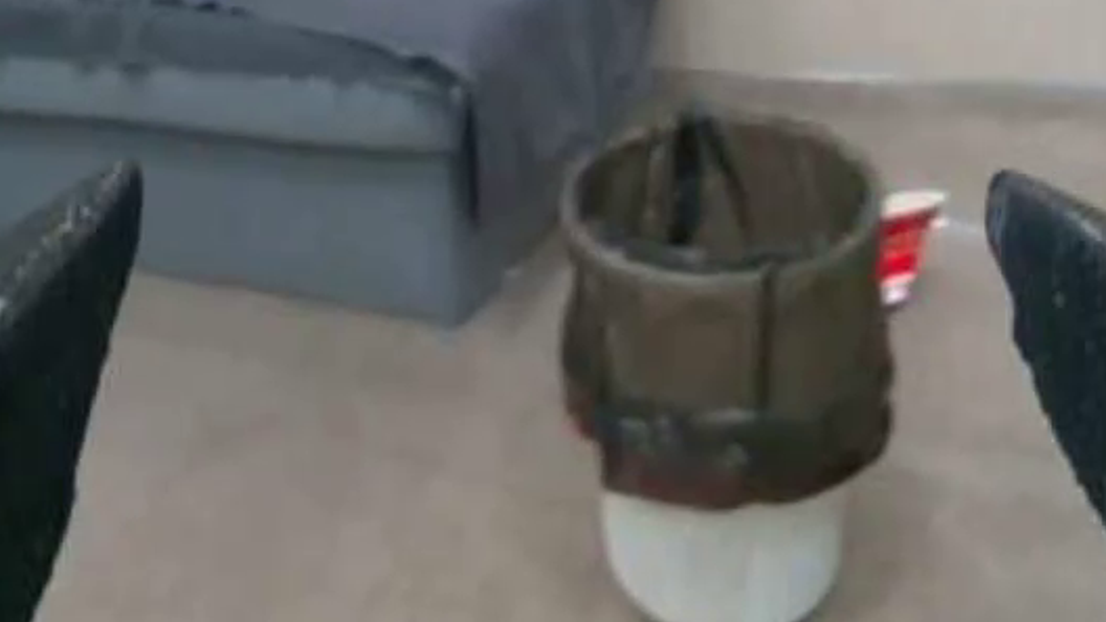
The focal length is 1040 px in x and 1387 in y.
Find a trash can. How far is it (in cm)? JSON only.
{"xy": [721, 369], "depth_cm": 69.4}
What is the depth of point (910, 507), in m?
0.882
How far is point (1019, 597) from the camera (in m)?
0.788
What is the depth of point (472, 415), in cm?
106.0
